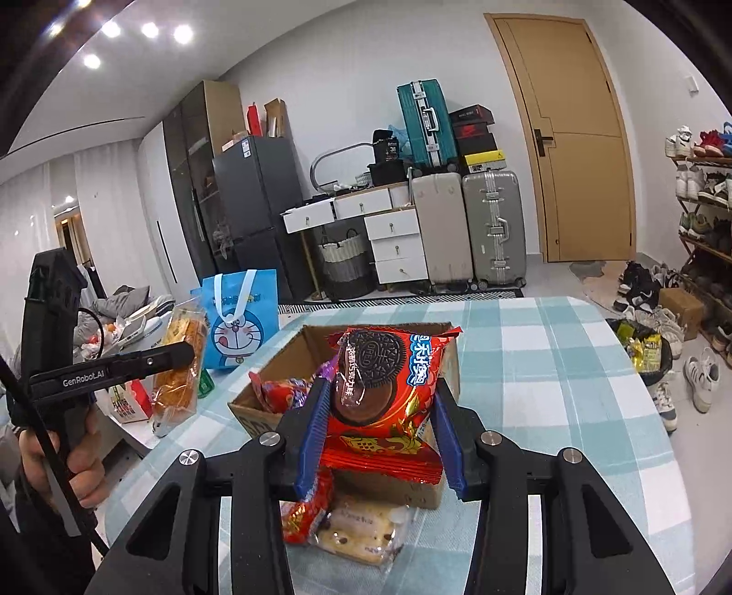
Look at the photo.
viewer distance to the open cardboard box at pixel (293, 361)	0.37 m
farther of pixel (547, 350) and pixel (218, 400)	Pixel (218, 400)
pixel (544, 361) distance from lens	0.38 m
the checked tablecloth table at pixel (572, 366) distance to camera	0.35 m
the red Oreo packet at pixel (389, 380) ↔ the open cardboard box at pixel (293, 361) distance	0.29 m
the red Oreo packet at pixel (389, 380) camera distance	0.11 m
